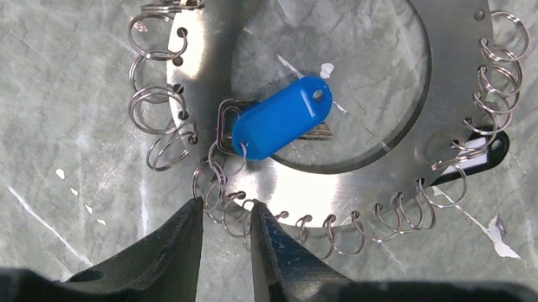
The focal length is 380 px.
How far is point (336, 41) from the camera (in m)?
0.161
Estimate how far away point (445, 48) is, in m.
0.159
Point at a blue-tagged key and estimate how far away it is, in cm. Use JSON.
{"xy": [288, 114], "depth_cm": 15.9}
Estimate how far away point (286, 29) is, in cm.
15.8
